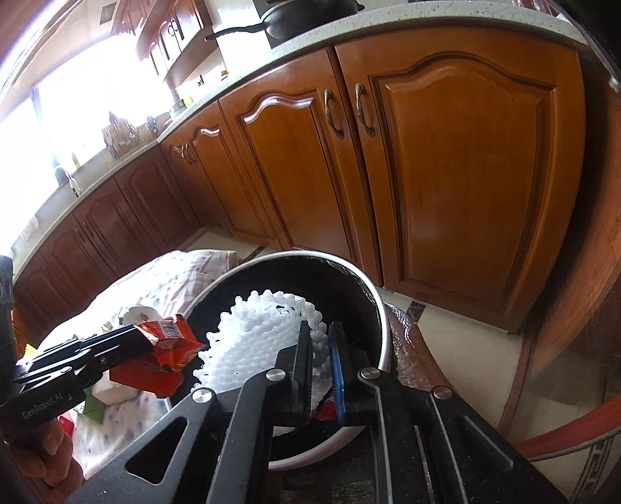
<question>I want to know how far pixel <347, 150> is from the camera.
A. 18.9 in
B. 37.4 in</question>
<answer>A. 18.9 in</answer>
<question>I want to know how far the wrapper at pixel <170, 349> is from the camera.
A. 11.9 in
B. 2.9 in
C. 5.9 in</question>
<answer>C. 5.9 in</answer>
<question>I want to know how far pixel <202, 131> is from the camera.
A. 30.2 in
B. 16.6 in</question>
<answer>A. 30.2 in</answer>
<question>I want to know how far pixel <373, 74> is from the camera.
A. 12.5 in
B. 24.3 in</question>
<answer>A. 12.5 in</answer>
